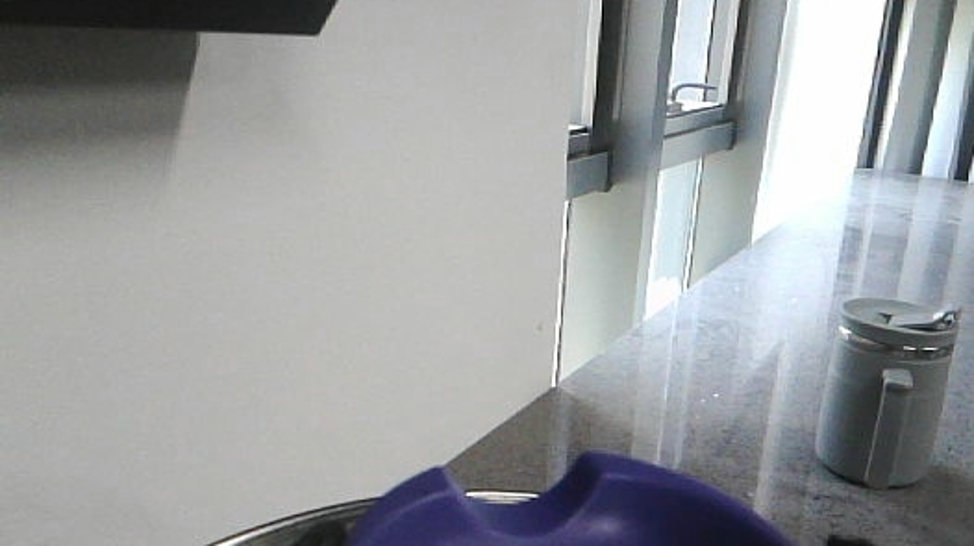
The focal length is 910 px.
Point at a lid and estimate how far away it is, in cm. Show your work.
Location: (886, 321)
Edge pixels: (841, 314), (956, 332)
Span in pixels = √((956 − 841)² + (332 − 314)²) = 116 px
Real span ≈ 8.0 cm
Distance = focal length × real span / span in pixels = 910 × 8.0 / 116 = 62.8 cm
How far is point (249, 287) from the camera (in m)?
0.439
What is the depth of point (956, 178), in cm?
224.1
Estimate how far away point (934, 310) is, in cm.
68.5
